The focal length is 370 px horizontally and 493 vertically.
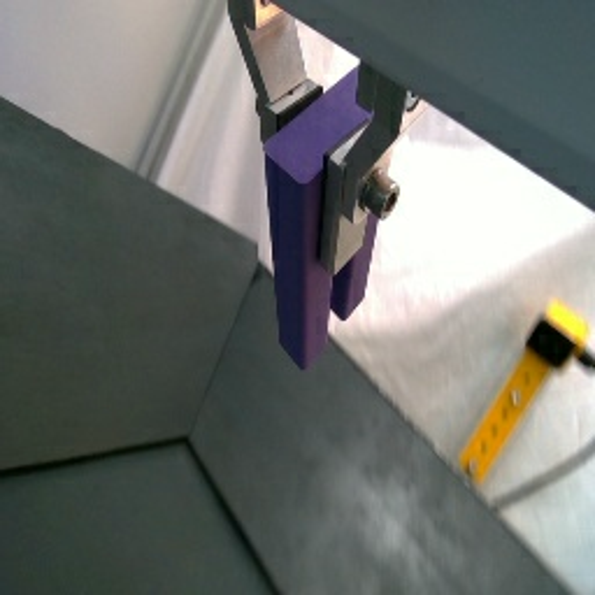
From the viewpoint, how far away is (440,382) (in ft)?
1.614

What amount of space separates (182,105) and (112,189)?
529mm

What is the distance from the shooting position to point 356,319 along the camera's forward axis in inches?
21.19

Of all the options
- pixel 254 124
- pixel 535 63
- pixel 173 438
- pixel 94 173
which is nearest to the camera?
pixel 535 63

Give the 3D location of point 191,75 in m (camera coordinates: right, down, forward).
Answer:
(-0.218, -0.372, 0.800)

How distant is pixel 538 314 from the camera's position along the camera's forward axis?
440 millimetres

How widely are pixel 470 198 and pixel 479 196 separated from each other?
0.012m

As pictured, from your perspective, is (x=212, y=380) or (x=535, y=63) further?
(x=212, y=380)

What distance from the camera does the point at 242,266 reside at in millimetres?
521

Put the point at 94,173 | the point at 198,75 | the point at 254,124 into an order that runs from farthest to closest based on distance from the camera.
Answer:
the point at 198,75 → the point at 254,124 → the point at 94,173

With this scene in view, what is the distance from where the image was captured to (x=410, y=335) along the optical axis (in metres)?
0.503

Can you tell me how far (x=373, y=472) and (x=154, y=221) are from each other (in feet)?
1.013

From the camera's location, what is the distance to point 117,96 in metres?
0.749

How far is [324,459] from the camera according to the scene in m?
0.395

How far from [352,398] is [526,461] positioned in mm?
232

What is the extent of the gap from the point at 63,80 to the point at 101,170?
0.471 meters

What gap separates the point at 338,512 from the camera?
1.201ft

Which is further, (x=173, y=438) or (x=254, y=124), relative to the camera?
(x=254, y=124)

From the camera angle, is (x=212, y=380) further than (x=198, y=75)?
No

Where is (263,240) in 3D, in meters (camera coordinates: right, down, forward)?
(-0.049, -0.082, 0.673)

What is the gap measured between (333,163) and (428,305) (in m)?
0.422

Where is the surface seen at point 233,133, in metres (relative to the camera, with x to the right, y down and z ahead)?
(-0.118, -0.258, 0.751)

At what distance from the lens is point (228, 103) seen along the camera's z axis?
763mm
